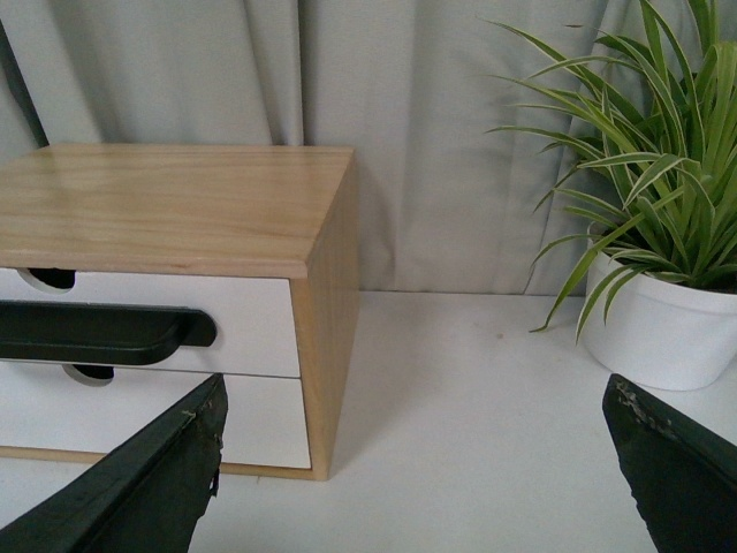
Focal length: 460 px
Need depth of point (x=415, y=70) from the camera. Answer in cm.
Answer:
47.3 cm
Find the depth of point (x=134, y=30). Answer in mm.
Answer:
470 mm
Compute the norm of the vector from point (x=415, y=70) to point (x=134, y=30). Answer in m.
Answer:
0.294 m
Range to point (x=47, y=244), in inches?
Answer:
11.7 in
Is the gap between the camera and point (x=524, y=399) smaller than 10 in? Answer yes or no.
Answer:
No
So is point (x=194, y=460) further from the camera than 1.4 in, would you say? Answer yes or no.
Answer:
Yes
